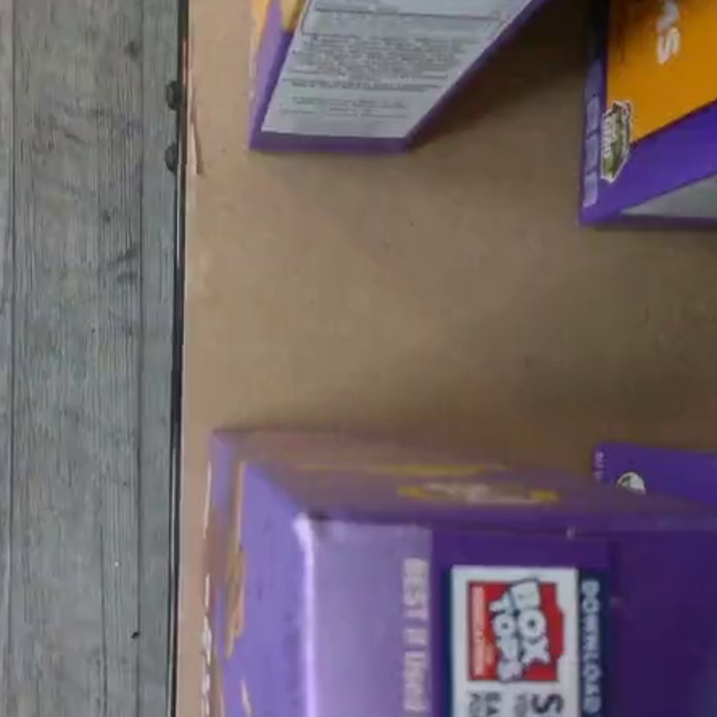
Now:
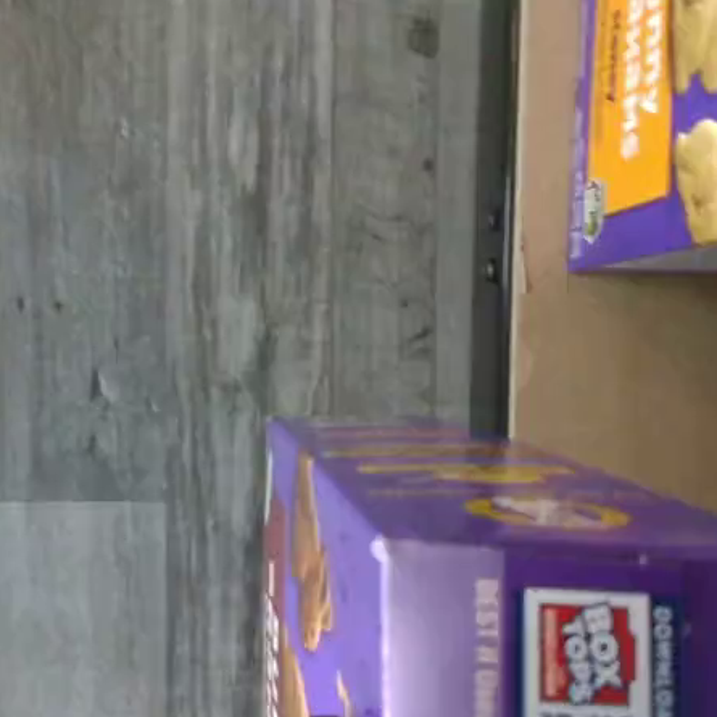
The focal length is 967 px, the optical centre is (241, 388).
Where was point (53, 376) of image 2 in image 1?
out of view
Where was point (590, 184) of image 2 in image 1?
[251, 20]
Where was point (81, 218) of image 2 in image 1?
out of view
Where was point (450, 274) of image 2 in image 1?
[161, 183]
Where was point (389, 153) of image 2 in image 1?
[83, 34]
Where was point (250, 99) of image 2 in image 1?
out of view
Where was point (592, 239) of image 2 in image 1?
[252, 89]
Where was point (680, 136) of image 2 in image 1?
out of view
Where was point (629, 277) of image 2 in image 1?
[325, 157]
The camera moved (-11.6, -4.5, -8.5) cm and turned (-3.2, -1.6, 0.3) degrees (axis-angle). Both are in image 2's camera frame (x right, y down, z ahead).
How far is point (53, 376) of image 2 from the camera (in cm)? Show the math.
In image 1: out of view, so can't triangulate
Depth ~ 43.8 cm
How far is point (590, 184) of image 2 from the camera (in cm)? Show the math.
In image 1: (251, 20)
Lens distortion: small
Corrected for the turn = (251, 20) rotated by (3.2, 1.6, -0.3) degrees = (276, -44)
Parallax in x = 276 - 590 = -314 px
Pixels from centre = 276 - 241 = 35 px
Depth = (focal length * move right - pixels from centre * move ahead) / parallax = (967 * (-11.6) - 35 * (-8.5)) / (-314) = (-11217.2 - (-297.5)) / (-314) = -10919.7 / (-314) = 34.8 cm
